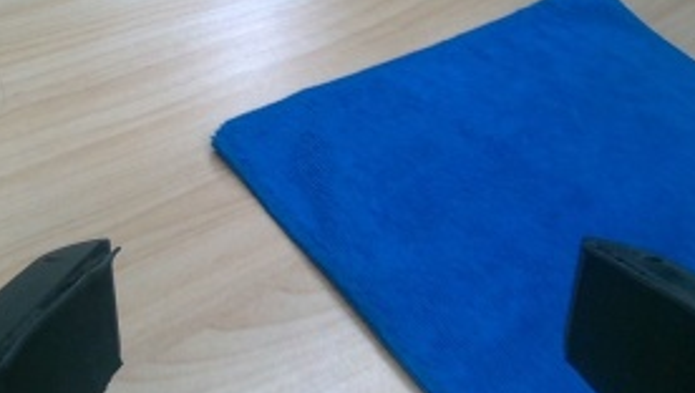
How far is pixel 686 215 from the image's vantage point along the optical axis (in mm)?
280

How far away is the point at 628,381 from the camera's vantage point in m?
0.089

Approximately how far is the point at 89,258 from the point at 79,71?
8.14 inches

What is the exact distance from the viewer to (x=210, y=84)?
0.885ft

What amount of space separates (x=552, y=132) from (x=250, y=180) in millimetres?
163

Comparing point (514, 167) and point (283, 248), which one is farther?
point (514, 167)

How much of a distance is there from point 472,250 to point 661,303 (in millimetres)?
154

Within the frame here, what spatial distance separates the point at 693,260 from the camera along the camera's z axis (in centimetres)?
26.2

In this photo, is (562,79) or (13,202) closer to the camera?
(13,202)

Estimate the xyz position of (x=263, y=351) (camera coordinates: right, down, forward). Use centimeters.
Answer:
(-3.0, 5.4, 18.6)

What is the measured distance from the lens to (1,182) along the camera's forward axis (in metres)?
0.206

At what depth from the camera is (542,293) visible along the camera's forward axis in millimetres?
230

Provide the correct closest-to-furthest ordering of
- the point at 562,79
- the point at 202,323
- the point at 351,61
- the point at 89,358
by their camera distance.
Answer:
the point at 89,358, the point at 202,323, the point at 351,61, the point at 562,79

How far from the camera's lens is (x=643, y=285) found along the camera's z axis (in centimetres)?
8.6

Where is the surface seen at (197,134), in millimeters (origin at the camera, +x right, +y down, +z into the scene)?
(-69, -28, 246)

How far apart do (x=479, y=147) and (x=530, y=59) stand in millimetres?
92

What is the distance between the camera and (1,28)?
0.862 feet
